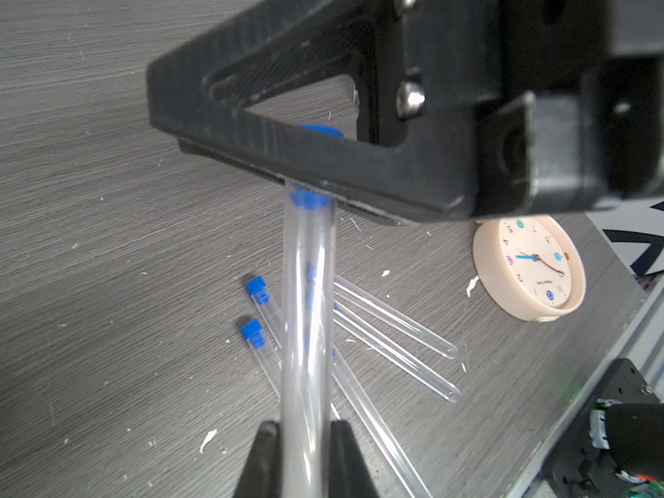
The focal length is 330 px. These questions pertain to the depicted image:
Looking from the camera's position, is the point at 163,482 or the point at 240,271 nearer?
the point at 163,482

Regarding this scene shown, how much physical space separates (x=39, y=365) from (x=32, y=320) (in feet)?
0.098

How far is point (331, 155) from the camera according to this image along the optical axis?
7.6cm

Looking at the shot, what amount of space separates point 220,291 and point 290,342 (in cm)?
19.8

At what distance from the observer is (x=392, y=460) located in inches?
10.69

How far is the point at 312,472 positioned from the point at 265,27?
0.338 ft

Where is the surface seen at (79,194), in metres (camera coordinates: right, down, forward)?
(-0.205, -0.041, 0.244)

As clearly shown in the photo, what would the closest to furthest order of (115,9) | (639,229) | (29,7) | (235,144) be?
(235,144), (29,7), (115,9), (639,229)

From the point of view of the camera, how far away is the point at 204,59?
78 mm

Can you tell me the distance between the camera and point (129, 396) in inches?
8.24

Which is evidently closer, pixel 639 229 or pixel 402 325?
pixel 402 325

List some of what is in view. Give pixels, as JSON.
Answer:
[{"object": "held tube", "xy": [305, 328]}, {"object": "blue stopper", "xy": [308, 200]}]

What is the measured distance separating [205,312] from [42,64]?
0.263 meters

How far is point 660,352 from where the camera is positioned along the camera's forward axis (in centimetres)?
47.6

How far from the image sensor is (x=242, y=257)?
283 mm

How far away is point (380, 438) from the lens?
0.895 feet

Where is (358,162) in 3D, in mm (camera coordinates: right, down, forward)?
(5, -18, 74)

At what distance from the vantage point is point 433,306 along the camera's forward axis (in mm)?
352
